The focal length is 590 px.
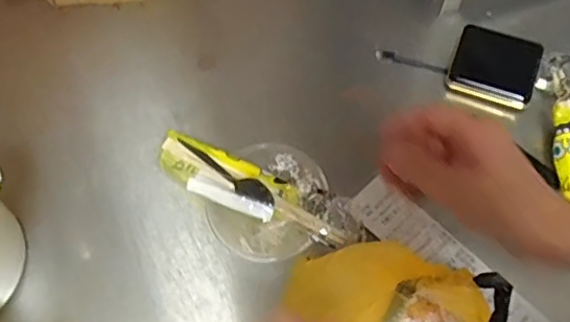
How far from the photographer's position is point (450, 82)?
644mm

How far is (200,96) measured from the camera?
0.654 metres

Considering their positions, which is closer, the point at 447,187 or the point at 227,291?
the point at 447,187

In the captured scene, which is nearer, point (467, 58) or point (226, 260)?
point (226, 260)

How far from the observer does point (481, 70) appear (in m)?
0.630

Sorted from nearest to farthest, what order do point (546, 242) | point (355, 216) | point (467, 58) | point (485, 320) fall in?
1. point (546, 242)
2. point (485, 320)
3. point (355, 216)
4. point (467, 58)

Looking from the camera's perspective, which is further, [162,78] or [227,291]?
[162,78]

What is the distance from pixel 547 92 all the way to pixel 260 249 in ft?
1.163

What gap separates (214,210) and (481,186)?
0.819ft

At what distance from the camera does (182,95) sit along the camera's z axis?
0.657m

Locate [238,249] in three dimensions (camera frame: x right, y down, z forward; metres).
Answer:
(-0.043, 0.082, 0.541)

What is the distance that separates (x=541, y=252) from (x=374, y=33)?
1.566 feet

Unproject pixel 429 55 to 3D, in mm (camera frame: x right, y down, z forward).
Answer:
(177, -128, 717)

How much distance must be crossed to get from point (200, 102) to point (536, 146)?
366 millimetres

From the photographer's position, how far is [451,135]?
1.376ft

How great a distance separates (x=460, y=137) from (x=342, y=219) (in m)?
0.157

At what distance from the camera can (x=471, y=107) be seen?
64.7 centimetres

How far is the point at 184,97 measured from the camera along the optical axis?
656 millimetres

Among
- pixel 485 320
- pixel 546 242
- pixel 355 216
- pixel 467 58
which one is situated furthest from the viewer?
pixel 467 58

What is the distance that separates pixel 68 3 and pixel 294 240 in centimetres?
41.2

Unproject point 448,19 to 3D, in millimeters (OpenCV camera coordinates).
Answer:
(191, -165, 683)

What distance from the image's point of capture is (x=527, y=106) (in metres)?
0.643

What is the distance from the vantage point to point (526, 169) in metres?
0.394
